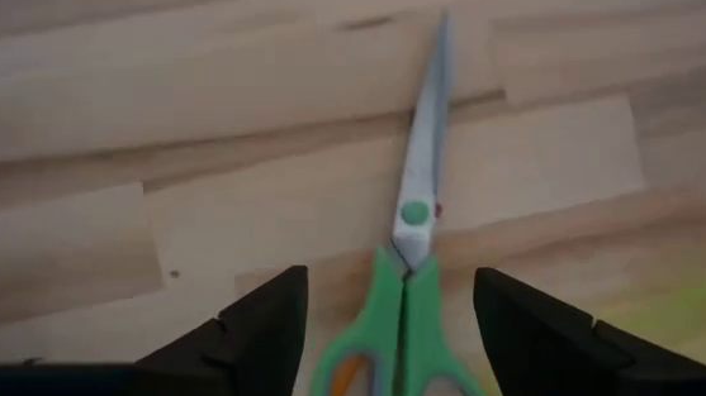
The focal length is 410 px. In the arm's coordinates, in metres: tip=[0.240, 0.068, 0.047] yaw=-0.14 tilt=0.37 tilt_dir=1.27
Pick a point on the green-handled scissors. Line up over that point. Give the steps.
Green-handled scissors: at (397, 338)
Where the gripper would land: (377, 268)
Error right in the image ≈ 0.007 m
Error up in the image ≈ -0.028 m
Image right, in the arm's axes = (cos(yaw), sin(yaw)) = (cos(-0.14), sin(-0.14)) = (0.990, -0.140)
Image up, in the arm's axes = (-sin(yaw), cos(yaw)) = (0.140, 0.990)
Move = error right × image right + error up × image up = 0.007 × (0.990, -0.140) + (-0.028) × (0.140, 0.990) = (0.003, -0.029) m
New position = tip + move = (0.240, 0.068) + (0.003, -0.029) = (0.243, 0.039) m
Distance to move = √(0.003² + (-0.029)²) = 0.029 m
Lined up to begin with (within 0.02 m)? 0.029 ≥ 0.02, so no
